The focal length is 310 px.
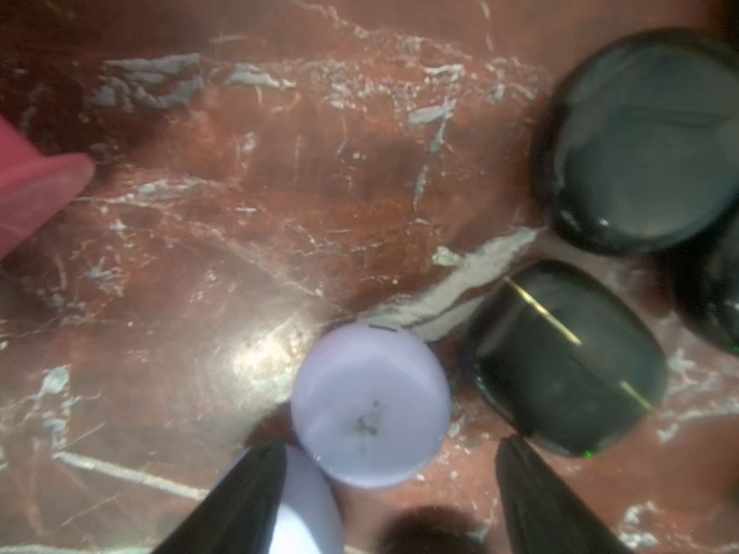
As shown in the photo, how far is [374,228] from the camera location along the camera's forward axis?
0.098 meters

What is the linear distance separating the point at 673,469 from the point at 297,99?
17.4 cm

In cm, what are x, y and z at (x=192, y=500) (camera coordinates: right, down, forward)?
(-7.2, 8.5, 13.4)

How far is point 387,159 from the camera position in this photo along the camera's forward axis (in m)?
0.092

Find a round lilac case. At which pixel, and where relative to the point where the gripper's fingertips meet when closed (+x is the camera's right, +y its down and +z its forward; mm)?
(370, 403), offset (-6, -16, -6)

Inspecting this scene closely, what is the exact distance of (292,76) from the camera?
8.9cm

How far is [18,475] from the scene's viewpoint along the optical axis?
139 mm

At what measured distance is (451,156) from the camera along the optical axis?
0.090m

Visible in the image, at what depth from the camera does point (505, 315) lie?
0.268 feet

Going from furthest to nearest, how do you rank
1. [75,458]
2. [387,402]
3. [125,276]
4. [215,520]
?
[75,458] > [125,276] > [387,402] > [215,520]

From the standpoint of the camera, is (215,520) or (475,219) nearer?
(215,520)

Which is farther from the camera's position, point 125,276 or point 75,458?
point 75,458

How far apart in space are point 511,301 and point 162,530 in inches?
6.61

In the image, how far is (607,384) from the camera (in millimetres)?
77

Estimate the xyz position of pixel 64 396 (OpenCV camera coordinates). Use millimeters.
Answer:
(-116, 42, 127)

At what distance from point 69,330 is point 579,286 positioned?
167 millimetres

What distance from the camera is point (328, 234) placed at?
0.100 m
